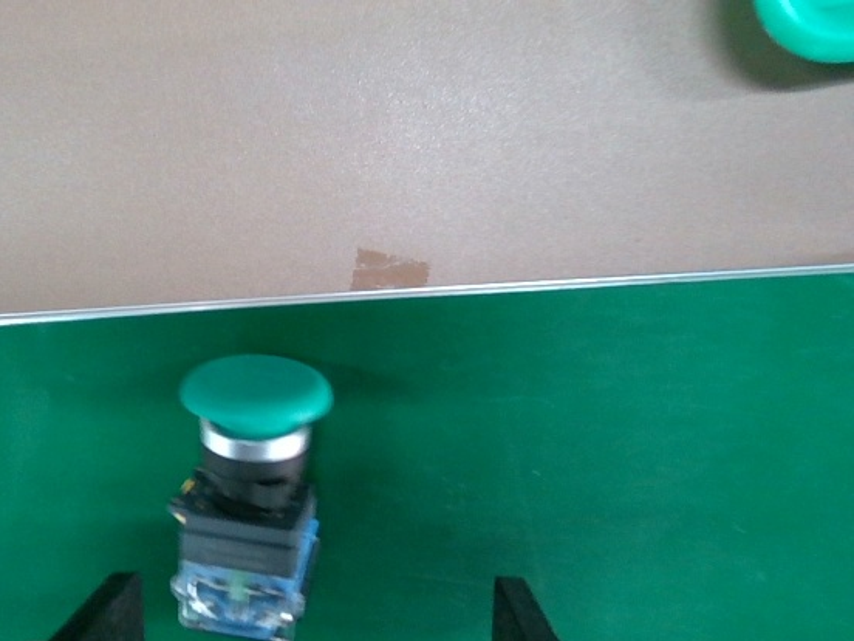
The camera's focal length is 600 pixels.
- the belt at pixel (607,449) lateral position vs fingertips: 83mm to the right.
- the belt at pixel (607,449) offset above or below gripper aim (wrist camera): 36mm up.
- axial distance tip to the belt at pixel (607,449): 15mm.
